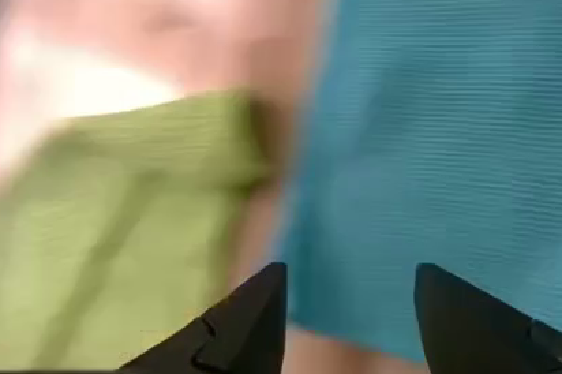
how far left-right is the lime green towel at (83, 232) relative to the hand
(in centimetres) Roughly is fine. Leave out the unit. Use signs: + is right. -15
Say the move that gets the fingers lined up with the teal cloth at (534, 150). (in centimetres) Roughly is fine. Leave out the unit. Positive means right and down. 6, -2
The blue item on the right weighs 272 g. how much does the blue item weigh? It weighs 272 g.
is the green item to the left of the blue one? Yes, the green item is on the left.
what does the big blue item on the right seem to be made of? It seems to be made of ribbed fabric.
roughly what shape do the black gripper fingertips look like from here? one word Triangular
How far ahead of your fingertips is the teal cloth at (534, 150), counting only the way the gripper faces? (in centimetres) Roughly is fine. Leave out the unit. 5
